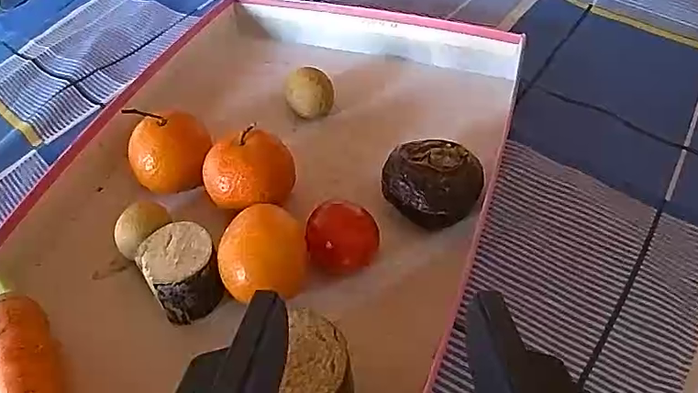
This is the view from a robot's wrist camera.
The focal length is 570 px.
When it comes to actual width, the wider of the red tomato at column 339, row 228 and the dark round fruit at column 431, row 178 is the dark round fruit.
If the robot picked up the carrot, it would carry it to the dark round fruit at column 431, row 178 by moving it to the right in the frame.
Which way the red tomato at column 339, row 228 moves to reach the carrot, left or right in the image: left.
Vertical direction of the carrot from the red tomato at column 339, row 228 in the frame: down
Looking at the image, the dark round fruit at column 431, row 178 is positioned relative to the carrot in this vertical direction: up.
